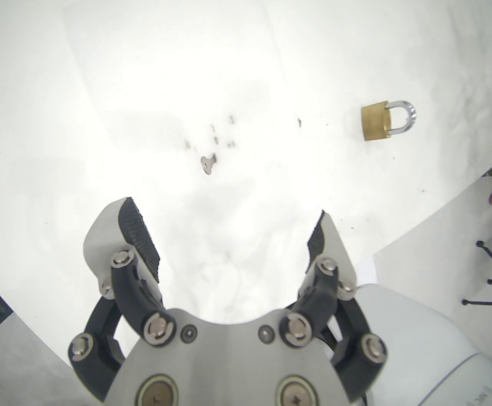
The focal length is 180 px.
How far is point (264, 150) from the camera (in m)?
0.22
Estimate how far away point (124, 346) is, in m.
0.23
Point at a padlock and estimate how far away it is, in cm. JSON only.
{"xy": [376, 118], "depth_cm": 21.9}
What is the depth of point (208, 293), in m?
0.24
